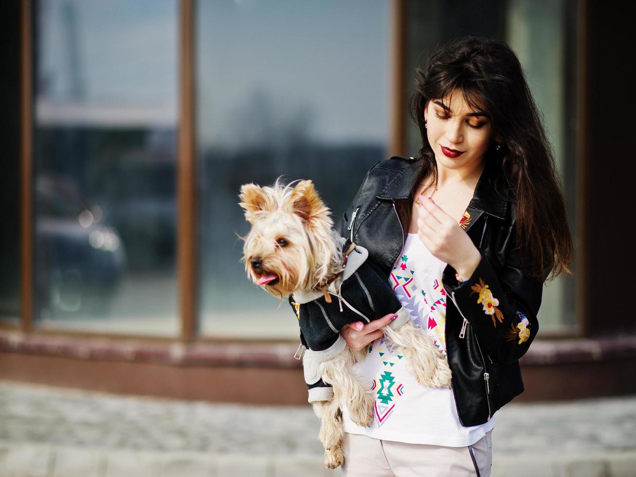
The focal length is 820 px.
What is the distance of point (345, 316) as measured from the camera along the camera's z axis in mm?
2250

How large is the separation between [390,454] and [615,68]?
5586 mm

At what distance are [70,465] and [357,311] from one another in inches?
140

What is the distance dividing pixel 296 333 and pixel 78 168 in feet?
8.23

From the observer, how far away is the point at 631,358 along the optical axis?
6921 mm

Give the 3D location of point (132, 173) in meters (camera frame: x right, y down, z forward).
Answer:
(-1.65, -0.58, 7.25)

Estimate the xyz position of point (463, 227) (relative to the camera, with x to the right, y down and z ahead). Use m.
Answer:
(0.40, -0.03, 2.25)

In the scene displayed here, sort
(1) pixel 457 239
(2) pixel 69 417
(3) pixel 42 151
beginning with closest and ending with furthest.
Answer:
(1) pixel 457 239
(2) pixel 69 417
(3) pixel 42 151

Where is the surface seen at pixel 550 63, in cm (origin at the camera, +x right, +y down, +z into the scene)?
(197, -148, 698)

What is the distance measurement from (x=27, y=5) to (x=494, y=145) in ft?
20.1

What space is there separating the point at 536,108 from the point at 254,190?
2.65 ft

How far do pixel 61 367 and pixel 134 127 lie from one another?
2178mm

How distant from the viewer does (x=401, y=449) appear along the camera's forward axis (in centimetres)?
227

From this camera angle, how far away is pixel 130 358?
6.79 meters

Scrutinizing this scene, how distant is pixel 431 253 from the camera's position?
6.98ft

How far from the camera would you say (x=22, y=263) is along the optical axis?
7489 mm

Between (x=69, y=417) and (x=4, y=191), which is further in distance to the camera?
(x=4, y=191)

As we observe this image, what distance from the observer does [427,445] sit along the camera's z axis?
2248mm

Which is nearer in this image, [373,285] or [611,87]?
[373,285]

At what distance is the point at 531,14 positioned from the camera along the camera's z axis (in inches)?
275

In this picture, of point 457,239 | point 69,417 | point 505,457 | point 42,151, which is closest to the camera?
point 457,239

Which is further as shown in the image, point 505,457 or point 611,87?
point 611,87

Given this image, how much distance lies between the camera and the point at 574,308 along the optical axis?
6.98 meters
